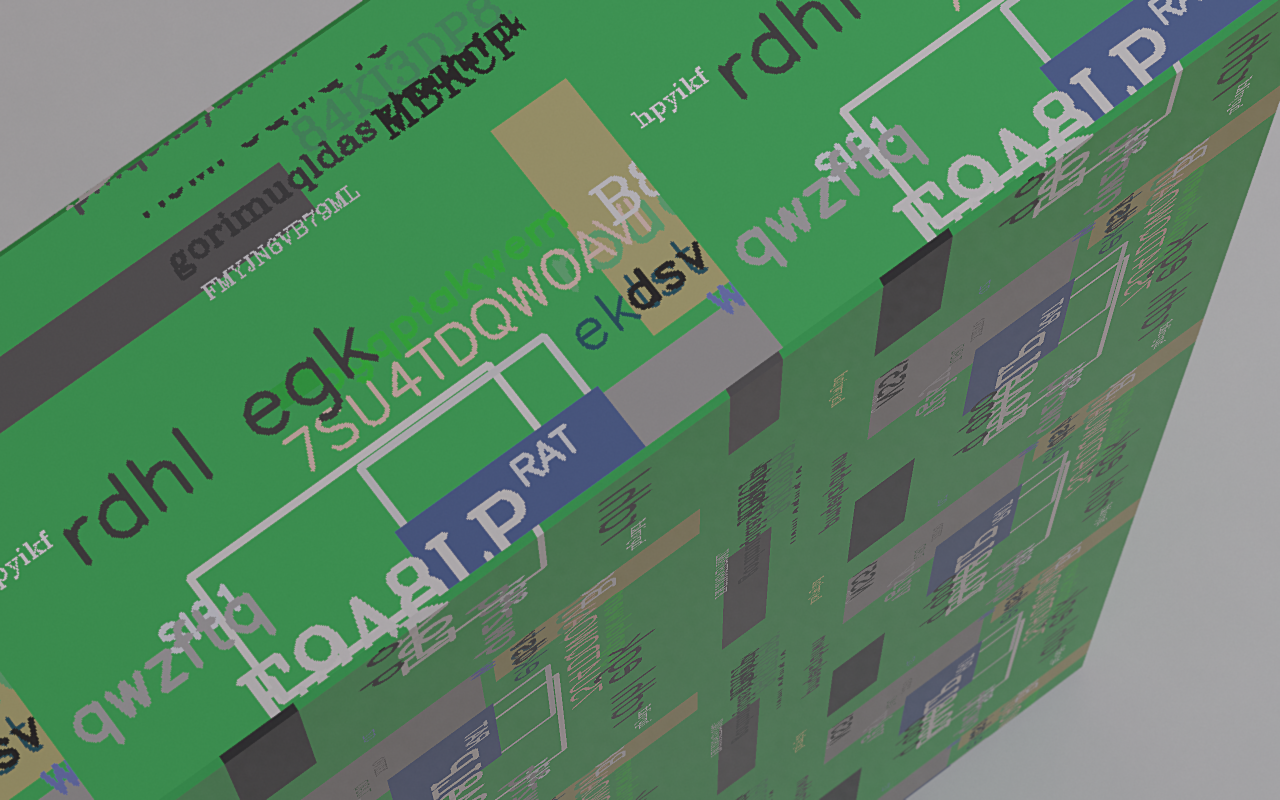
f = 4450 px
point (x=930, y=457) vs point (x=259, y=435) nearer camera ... Point (x=259, y=435).
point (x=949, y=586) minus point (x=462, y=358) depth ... 160 millimetres.
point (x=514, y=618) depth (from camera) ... 464 millimetres.
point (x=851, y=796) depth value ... 699 millimetres.
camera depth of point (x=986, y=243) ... 464 millimetres.
